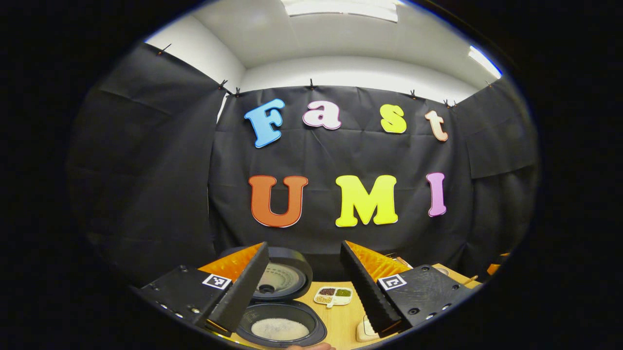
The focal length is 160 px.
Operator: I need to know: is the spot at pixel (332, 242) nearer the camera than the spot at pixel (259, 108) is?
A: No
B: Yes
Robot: B: Yes
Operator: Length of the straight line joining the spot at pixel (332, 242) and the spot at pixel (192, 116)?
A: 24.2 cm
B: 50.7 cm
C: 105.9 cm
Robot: C: 105.9 cm
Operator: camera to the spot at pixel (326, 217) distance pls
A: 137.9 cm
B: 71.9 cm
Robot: B: 71.9 cm
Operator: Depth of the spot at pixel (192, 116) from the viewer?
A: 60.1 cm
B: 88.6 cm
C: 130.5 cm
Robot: A: 60.1 cm
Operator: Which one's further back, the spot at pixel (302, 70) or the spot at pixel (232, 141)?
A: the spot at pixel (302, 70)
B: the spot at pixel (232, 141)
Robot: A: the spot at pixel (302, 70)
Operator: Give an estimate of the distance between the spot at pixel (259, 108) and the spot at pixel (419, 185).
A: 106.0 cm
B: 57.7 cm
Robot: A: 106.0 cm
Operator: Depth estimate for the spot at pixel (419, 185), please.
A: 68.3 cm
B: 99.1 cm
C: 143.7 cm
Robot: A: 68.3 cm
